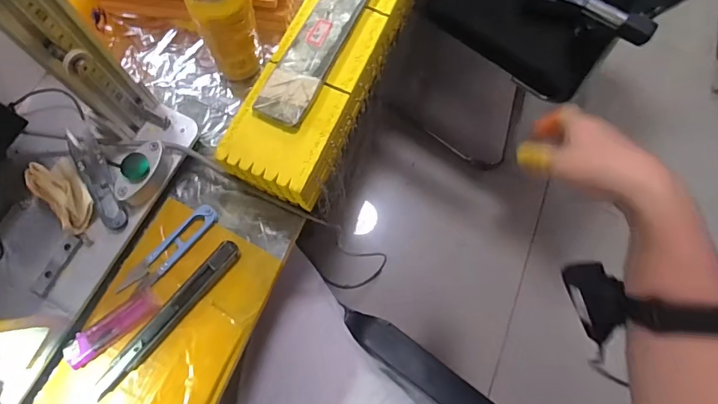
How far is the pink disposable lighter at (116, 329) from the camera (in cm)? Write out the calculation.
Edge pixels: (65, 361), (153, 296)
Actual span parallel to the image plane: about 8.9 cm
Span in the image = sqrt((153 - 65)^2 + (361 - 296)^2) = 109 px
Focal length: about 420 px
Depth = focal length * actual span / span in the image = 420 * 8.9 / 109 = 34.3 cm
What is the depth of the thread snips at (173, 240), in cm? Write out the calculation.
Edge pixels: (119, 293), (209, 206)
Actual span parallel to the image plane: about 10.9 cm
Span in the image = sqrt((209 - 119)^2 + (293 - 206)^2) = 125 px
Depth = focal length * actual span / span in the image = 420 * 10.9 / 125 = 36.6 cm
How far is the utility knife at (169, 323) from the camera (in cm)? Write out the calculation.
Edge pixels: (237, 245), (96, 397)
Actual span parallel to the image plane: about 17.1 cm
Span in the image = sqrt((237 - 96)^2 + (397 - 245)^2) = 207 px
Depth = focal length * actual span / span in the image = 420 * 17.1 / 207 = 34.7 cm
